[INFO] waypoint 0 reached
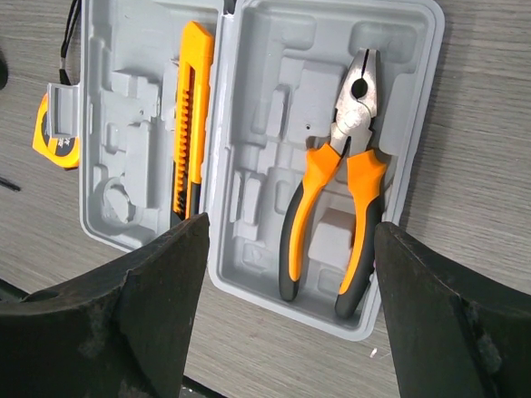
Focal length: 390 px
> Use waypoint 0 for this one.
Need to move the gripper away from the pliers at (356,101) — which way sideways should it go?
Left.
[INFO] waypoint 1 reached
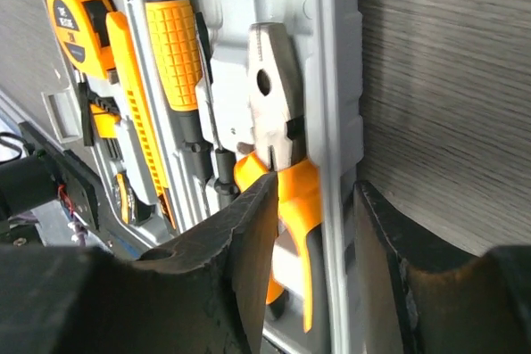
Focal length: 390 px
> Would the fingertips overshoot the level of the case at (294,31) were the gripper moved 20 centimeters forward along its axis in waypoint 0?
Yes.
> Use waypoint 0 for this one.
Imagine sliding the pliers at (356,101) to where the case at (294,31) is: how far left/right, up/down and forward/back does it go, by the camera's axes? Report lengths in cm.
Left: 3.4 centimeters / up: 4.8 centimeters / forward: 2.2 centimeters.
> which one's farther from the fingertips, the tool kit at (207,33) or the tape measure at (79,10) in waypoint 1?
The tape measure.
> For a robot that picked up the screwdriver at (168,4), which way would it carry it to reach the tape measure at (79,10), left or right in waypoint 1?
Left.
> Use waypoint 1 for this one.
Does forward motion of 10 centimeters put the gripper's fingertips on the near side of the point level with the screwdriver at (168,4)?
No.
